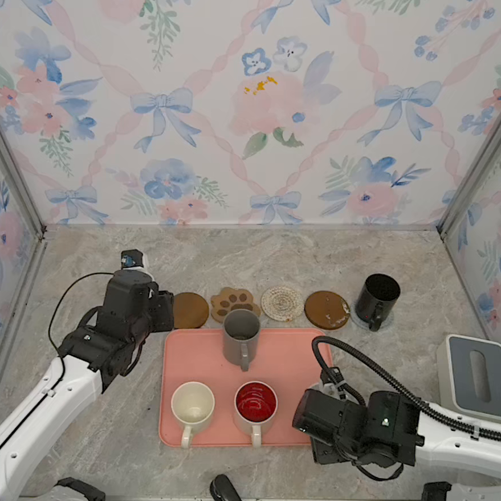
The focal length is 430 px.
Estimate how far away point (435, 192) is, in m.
1.18
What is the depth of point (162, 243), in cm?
119.6
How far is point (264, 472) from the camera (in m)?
0.82
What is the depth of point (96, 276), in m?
0.66
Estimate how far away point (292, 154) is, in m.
1.08
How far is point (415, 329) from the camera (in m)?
1.02
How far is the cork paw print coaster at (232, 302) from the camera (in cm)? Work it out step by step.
Actual size ≈ 10.8 cm
Edges: (210, 307), (253, 298)
Apparent size = √((253 − 210)² + (307 − 298)²) = 44 px
Depth = focal length × actual size ÷ apparent size = 430 × 10.8 ÷ 44 = 105.5 cm
